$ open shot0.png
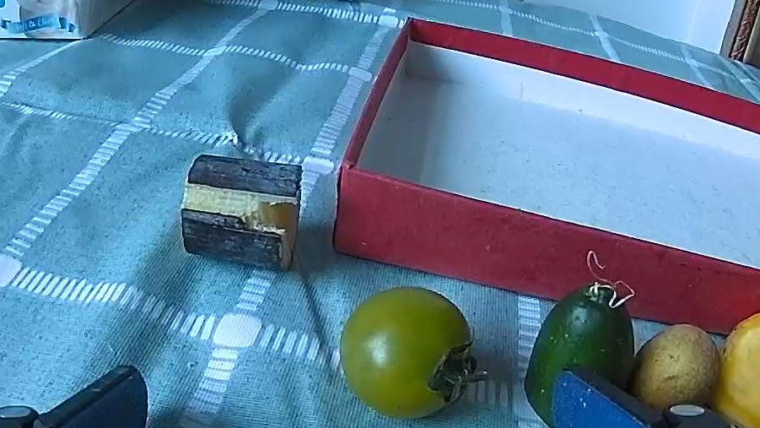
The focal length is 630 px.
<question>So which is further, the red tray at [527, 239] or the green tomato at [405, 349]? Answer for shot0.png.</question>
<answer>Probably the red tray.</answer>
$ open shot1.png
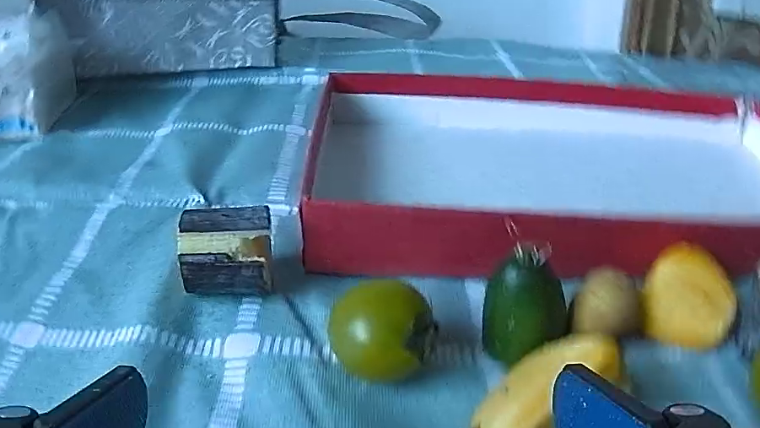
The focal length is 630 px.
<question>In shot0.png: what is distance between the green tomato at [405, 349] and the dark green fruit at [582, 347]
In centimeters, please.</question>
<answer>It comes to 4.8 cm.</answer>
